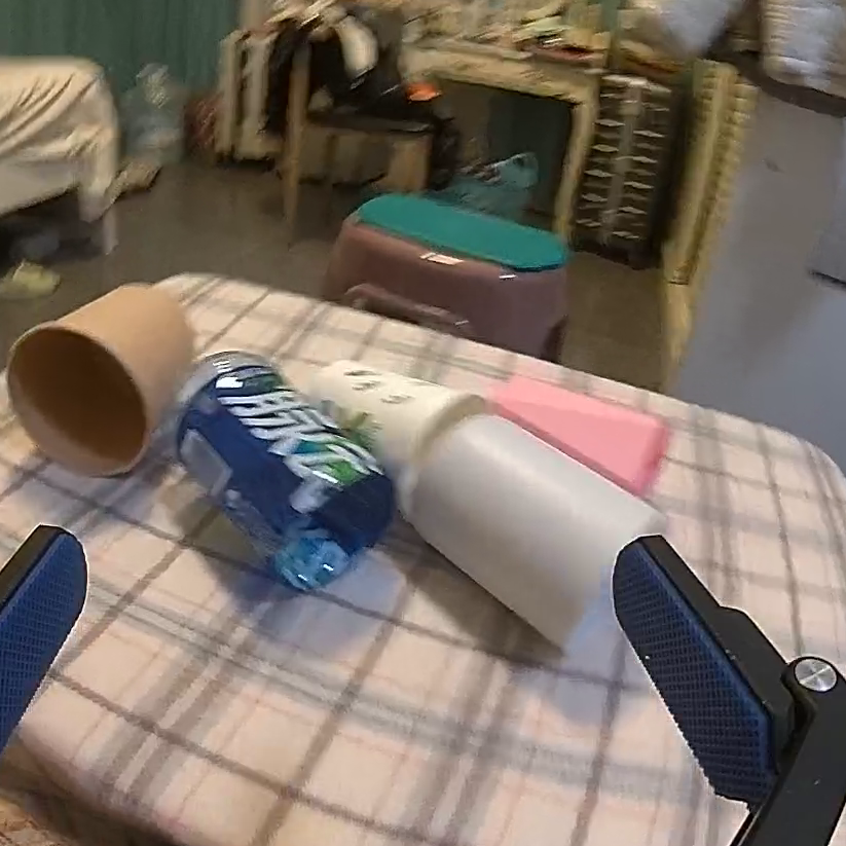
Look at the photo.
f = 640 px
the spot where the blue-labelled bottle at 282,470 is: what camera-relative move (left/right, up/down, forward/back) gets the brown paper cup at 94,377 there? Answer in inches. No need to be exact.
5 inches to the right, 1 inch down and 5 inches back.
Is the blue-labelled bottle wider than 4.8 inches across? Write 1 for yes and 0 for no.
0
